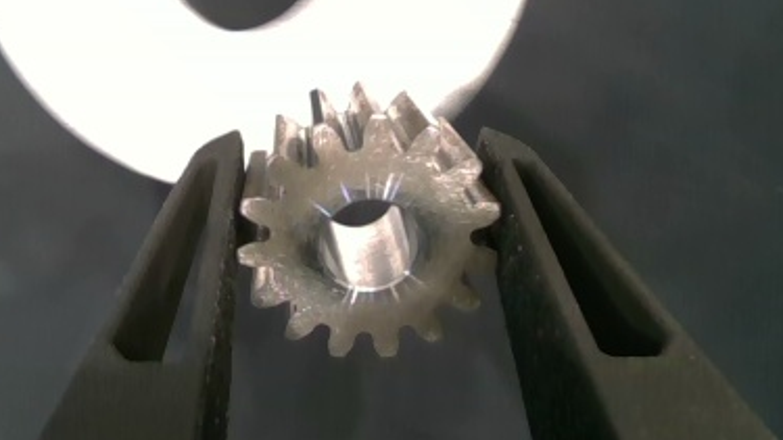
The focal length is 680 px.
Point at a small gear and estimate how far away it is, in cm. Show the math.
Position in the image: (324, 197)
Endpoints: (354, 341), (383, 111)
Apparent size = sqrt((383 - 354)^2 + (341 - 111)^2) = 232 px
True size ≈ 3.8 cm
Depth = focal length * true size / apparent size = 680 * 3.8 / 232 = 11.1 cm
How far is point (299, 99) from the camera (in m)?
0.180
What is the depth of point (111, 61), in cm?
18.1
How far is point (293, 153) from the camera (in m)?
0.103
